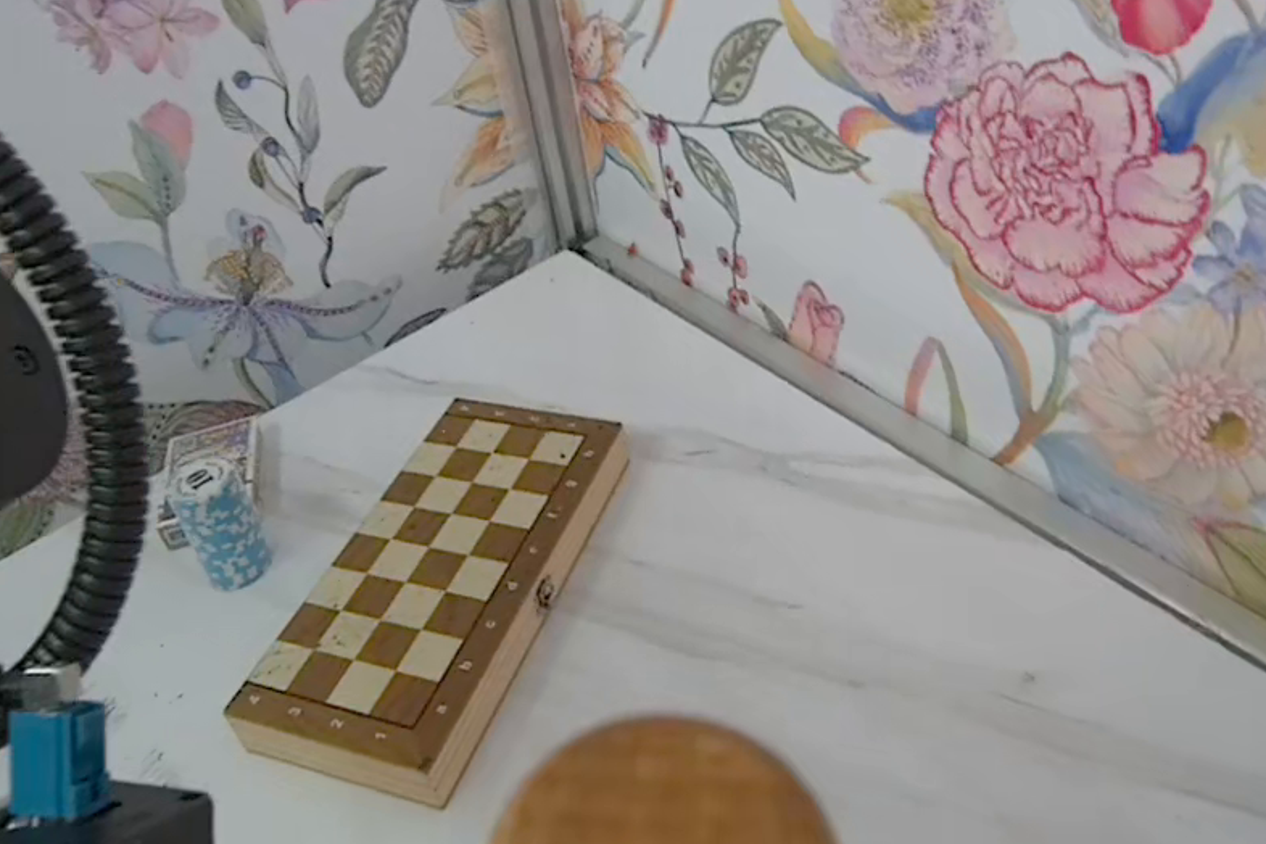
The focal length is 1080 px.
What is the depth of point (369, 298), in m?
0.861
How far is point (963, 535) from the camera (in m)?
0.595
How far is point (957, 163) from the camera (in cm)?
59.0
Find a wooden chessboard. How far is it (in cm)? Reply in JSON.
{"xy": [368, 696], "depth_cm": 53.3}
